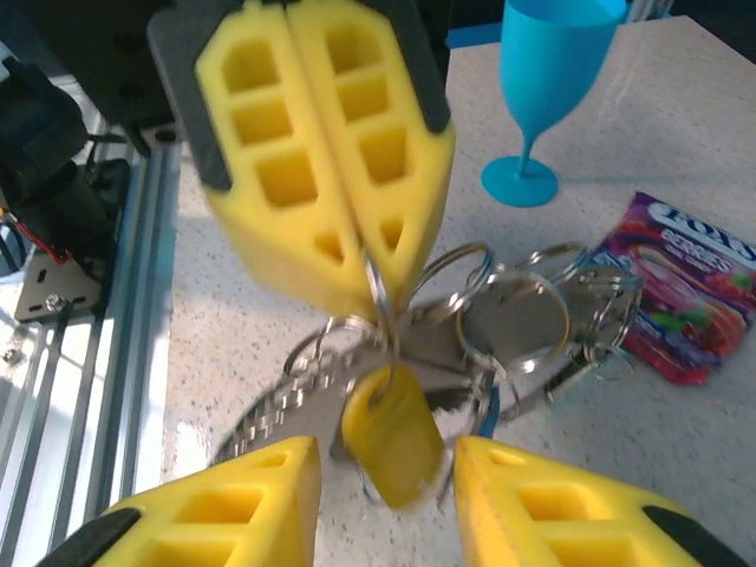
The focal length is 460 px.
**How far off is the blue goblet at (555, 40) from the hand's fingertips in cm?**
Around 31.9 cm, I'd say.

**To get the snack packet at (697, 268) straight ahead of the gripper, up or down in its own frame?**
The gripper should go down.

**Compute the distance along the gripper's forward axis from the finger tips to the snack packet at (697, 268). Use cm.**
Estimated 25.5 cm.

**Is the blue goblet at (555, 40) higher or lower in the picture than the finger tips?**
The blue goblet at (555, 40) is higher in the picture.

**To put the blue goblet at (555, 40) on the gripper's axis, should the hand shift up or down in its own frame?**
It's up.

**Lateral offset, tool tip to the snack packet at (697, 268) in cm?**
It's 24.1 cm right.

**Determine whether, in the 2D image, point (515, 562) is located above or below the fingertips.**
In the 2D image, point (515, 562) is below the fingertips.

